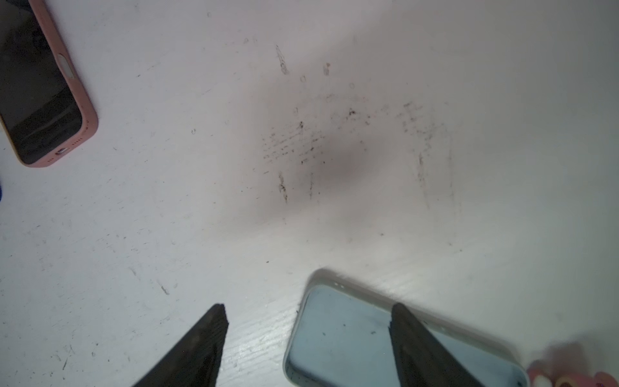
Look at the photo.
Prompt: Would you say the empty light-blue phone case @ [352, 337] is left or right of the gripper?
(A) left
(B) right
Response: (B) right

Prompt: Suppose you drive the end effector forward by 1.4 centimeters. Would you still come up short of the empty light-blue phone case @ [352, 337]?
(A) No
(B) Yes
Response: (B) Yes

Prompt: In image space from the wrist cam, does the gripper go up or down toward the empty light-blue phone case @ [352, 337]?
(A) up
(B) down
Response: (B) down

